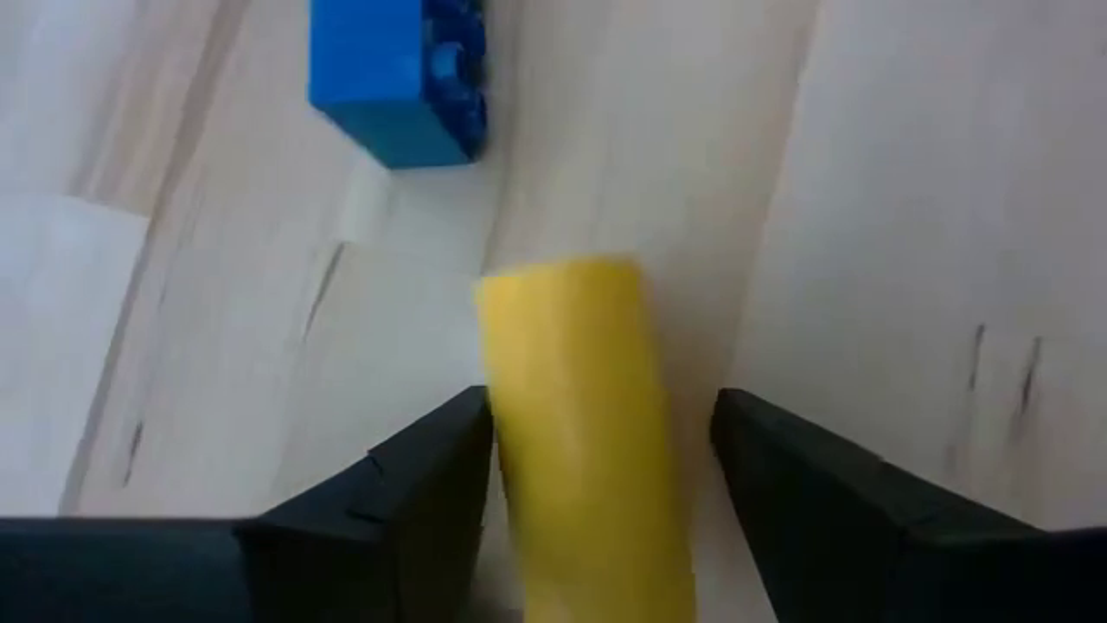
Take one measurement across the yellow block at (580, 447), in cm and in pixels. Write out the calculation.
Real size ≈ 2.9 cm
Endpoints: (500, 461), (669, 433)
Size in the image = sqrt((669 - 500)^2 + (461 - 433)^2) = 171 px
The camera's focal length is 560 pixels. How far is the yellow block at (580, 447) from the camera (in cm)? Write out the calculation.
Distance = focal length * real size / size in the image = 560 * 2.9 / 171 = 9.5 cm
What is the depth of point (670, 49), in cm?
11.6
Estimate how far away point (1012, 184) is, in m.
0.11
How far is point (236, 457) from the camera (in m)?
0.12
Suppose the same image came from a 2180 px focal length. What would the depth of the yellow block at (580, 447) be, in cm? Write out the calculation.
Distance = focal length * real size / size in the image = 2180 * 2.9 / 171 = 37.0 cm
